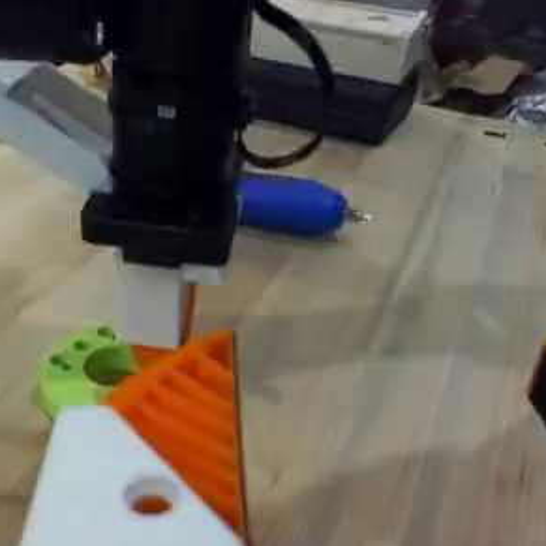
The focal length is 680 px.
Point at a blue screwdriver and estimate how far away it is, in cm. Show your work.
Position in the image: (293, 207)
Endpoints: (300, 234), (307, 178)
Span in the image = √((307 − 300)² + (234 − 178)²) = 56 px
Real span ≈ 4.7 cm
Depth = focal length × real span / span in the image = 680 × 4.7 / 56 = 57.1 cm
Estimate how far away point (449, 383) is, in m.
0.446
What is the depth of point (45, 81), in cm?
31.0
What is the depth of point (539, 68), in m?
1.346
